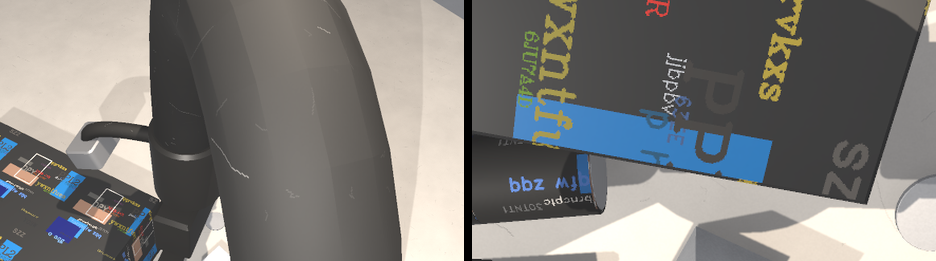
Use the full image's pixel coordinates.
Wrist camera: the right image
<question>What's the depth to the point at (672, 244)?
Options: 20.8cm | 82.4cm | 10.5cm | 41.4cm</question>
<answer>20.8cm</answer>
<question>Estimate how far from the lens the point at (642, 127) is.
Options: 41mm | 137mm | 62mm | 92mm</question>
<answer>92mm</answer>
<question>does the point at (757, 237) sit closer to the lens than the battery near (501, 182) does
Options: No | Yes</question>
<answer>No</answer>
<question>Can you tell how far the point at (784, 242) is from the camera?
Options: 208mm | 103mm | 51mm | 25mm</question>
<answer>208mm</answer>
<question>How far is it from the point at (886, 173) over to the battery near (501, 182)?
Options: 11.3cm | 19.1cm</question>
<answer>11.3cm</answer>
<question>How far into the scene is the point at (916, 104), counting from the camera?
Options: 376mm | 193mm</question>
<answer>193mm</answer>
